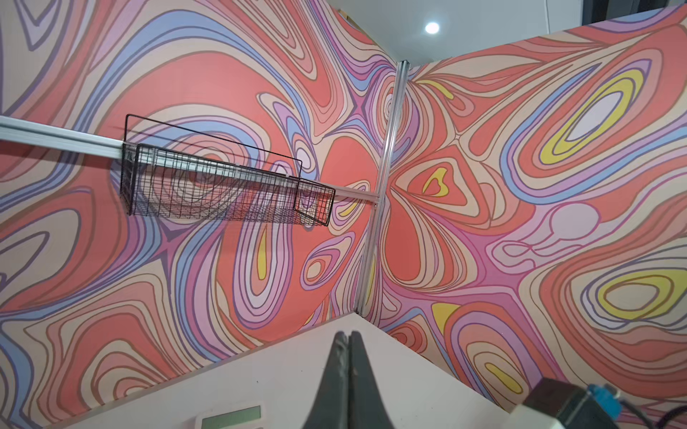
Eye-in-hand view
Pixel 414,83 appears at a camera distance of 91.6 cm.
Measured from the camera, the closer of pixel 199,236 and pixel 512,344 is pixel 199,236.
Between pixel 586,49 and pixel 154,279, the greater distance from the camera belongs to pixel 586,49.
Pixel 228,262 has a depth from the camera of 61.1 cm.
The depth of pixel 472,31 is 75.5 cm.
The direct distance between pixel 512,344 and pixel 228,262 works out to 79.6 cm.
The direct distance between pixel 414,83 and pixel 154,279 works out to 98.0 cm.
